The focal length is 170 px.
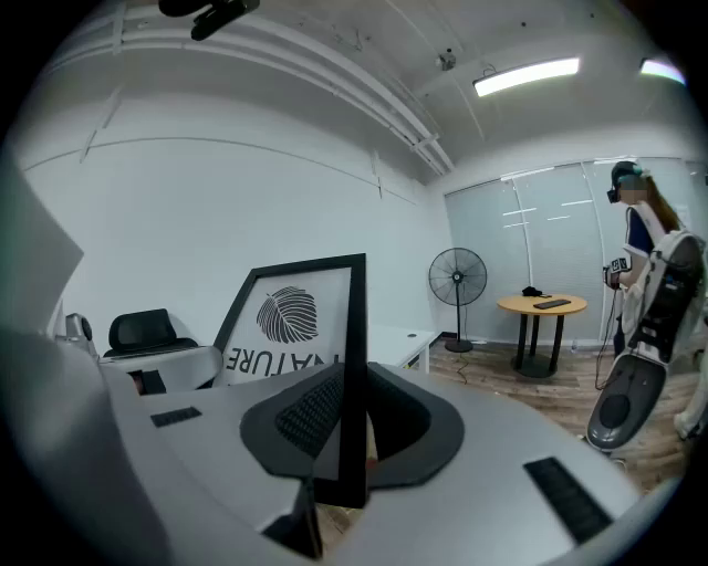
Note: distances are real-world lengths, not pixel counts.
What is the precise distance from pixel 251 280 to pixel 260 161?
3.870ft

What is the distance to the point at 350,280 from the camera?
0.151 metres

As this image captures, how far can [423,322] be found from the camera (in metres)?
2.189

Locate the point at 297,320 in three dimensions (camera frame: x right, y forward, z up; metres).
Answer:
(-0.050, 0.141, -0.033)

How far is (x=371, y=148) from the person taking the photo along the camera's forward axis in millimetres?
1647

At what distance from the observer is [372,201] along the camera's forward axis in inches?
62.27

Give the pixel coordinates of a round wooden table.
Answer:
[550, 304]

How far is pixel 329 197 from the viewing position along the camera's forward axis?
1241 millimetres

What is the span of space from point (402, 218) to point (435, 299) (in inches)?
54.46

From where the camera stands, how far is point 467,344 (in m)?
2.187

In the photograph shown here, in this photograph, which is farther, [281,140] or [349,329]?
[281,140]

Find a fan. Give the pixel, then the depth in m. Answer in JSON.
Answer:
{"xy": [457, 279], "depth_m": 2.140}

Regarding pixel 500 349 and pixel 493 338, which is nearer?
pixel 500 349

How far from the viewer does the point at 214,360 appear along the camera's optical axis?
0.119 metres

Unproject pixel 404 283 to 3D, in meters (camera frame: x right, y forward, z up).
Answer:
(0.576, 1.889, -0.017)

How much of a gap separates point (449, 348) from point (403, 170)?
8.761 ft

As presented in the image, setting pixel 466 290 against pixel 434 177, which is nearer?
pixel 466 290

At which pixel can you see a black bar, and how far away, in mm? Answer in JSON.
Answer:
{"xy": [353, 376], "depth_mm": 106}

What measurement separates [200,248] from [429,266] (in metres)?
2.576

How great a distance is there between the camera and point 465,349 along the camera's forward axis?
2043mm
